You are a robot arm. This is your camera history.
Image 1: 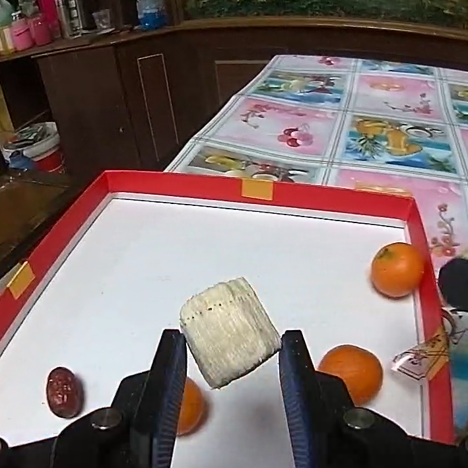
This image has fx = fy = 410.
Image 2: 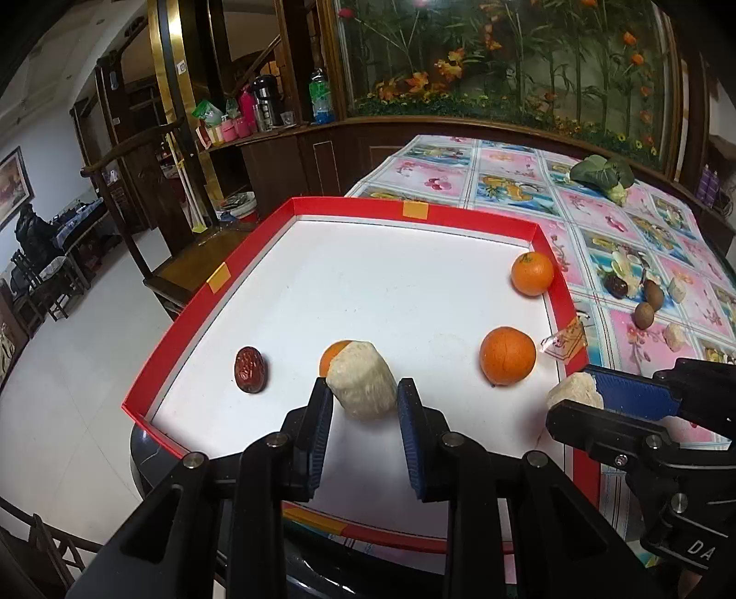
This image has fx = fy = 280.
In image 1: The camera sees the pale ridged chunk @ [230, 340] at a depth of 111 mm.
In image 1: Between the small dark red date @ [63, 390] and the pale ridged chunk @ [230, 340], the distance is 126 mm.
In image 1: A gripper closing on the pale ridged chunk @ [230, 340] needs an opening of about 24 mm.
